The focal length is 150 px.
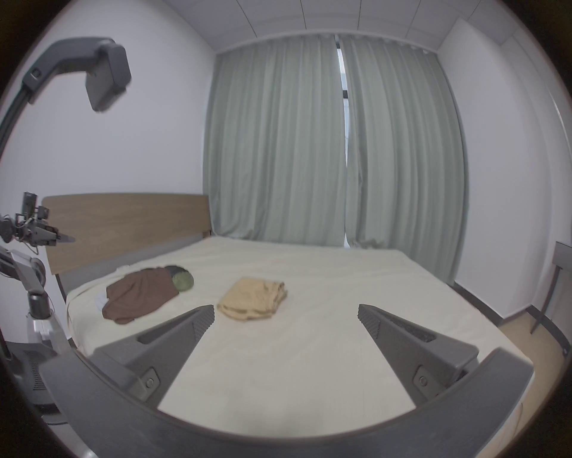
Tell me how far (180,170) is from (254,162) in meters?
0.744

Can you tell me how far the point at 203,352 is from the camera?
0.327 m

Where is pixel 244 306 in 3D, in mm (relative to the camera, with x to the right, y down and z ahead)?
(-151, 283, 526)

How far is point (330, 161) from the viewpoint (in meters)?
1.316

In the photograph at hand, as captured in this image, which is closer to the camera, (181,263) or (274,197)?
(181,263)

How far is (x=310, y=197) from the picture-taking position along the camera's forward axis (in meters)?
1.417

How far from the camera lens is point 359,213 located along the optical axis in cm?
135.5

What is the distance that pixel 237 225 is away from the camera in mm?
1617

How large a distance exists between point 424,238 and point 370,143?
3.373 ft

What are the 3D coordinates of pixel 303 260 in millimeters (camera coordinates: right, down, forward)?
(126, 218, 1063)

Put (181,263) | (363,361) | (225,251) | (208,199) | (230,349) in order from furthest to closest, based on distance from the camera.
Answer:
(208,199), (225,251), (181,263), (230,349), (363,361)

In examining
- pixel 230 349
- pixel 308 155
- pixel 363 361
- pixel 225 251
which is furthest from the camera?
pixel 308 155

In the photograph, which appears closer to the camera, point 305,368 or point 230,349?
point 305,368

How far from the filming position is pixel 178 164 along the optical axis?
1.225m

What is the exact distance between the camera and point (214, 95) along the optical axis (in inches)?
53.85

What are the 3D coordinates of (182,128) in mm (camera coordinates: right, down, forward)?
(-1018, -995, 1186)

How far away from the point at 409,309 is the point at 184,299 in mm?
947

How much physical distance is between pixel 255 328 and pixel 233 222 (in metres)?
1.308

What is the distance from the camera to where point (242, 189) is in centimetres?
153.5

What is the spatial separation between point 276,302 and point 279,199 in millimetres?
1100

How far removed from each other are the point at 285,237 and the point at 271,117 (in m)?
1.234

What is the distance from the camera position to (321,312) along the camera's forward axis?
524 mm

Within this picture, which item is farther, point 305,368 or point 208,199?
point 208,199
